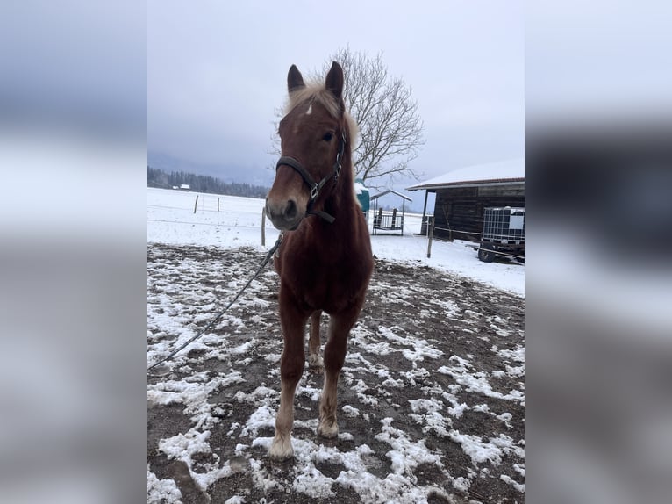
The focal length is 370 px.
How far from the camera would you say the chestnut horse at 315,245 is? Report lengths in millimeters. 1539 mm
